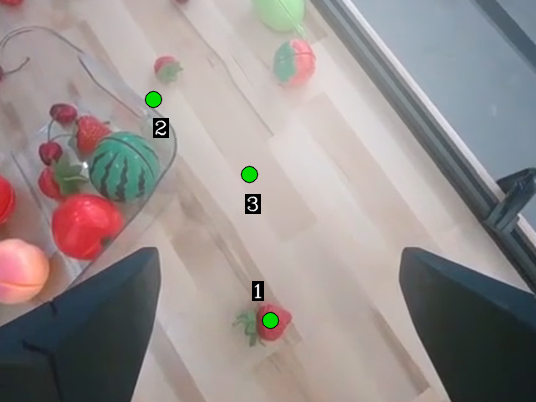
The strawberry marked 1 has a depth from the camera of 35.5 centimetres.
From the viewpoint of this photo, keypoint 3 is 41.1 centimetres away.
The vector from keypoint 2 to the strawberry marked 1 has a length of 24.9 centimetres.
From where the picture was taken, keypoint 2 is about 42.0 centimetres away.
